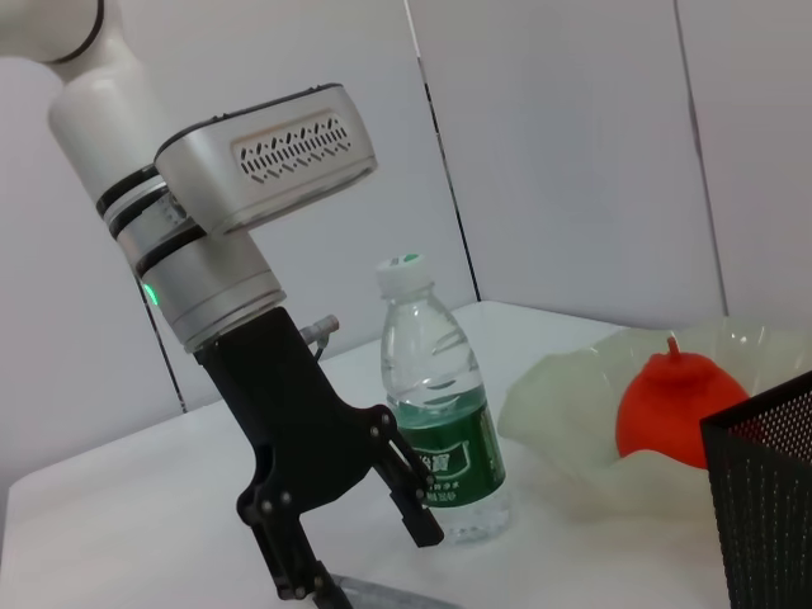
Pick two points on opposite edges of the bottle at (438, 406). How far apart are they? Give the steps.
Real size ≈ 17.9 cm
Endpoints: (402, 256), (472, 541)
Size in pixels = sqrt((472 - 402)^2 + (541 - 256)^2) = 293 px
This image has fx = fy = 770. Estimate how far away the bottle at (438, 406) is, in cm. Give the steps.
Depth = focal length * real size / size in pixels = 770 * 17.9 / 293 = 47.0 cm
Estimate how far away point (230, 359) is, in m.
0.337
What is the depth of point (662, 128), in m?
0.667
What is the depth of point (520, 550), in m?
0.453
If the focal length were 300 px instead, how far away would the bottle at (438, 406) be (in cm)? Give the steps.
Depth = focal length * real size / size in pixels = 300 * 17.9 / 293 = 18.3 cm
